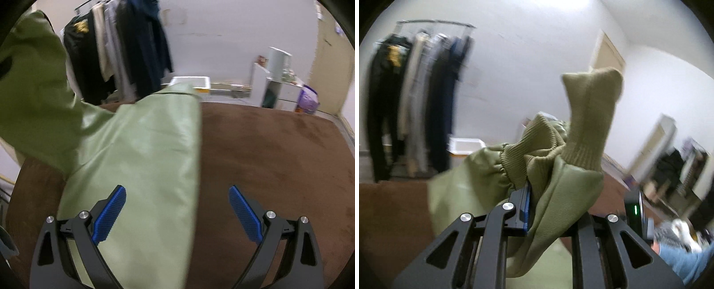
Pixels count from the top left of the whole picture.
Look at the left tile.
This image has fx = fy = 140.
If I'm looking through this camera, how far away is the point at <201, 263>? About 6.2 inches.
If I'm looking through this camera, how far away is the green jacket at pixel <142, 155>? About 11.1 inches.
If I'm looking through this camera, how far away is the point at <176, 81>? About 41.2 inches.
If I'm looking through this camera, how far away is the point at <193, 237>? About 7.4 inches.
